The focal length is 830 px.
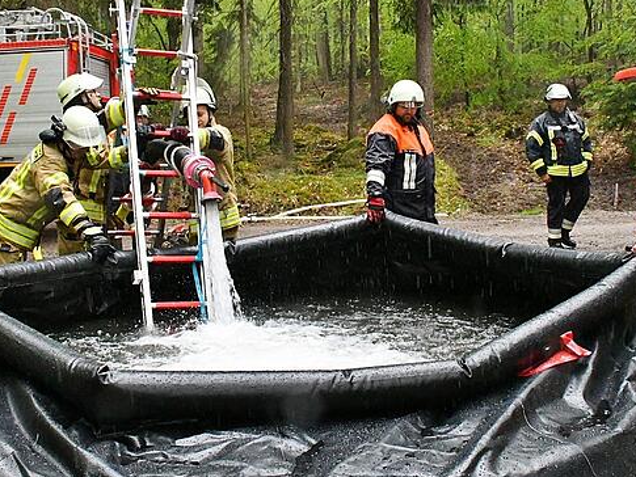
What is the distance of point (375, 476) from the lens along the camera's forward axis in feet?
7.23

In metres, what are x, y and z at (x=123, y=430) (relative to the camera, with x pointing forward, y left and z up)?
(2.48, 0.58, -0.57)

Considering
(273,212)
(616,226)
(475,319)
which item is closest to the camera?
(475,319)

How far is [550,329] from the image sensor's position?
9.13 feet

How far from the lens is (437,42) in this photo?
78.0 feet

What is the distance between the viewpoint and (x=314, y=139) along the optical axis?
847 inches

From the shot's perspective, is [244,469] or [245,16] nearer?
[244,469]

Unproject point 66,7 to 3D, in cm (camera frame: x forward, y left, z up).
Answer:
(1397, 423, 388)

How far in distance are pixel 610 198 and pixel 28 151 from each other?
9956 millimetres

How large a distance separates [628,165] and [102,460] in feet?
52.0

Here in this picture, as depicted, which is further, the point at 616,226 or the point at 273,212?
the point at 273,212

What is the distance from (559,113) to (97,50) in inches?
256

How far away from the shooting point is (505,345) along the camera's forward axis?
263cm

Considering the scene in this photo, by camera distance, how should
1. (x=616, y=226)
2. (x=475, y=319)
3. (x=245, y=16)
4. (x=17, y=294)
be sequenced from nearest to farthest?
(x=17, y=294) → (x=475, y=319) → (x=616, y=226) → (x=245, y=16)

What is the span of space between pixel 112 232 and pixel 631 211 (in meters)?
11.1

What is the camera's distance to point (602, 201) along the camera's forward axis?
1498 cm

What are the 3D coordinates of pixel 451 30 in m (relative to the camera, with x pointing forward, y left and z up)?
(23.50, -3.75, 5.83)

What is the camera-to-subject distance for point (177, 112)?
18.9 ft

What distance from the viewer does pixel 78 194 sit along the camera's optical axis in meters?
5.60

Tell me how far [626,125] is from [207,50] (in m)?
10.9

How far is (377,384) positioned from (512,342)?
1.63 ft

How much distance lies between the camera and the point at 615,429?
2.50 meters

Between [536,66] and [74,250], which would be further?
[536,66]
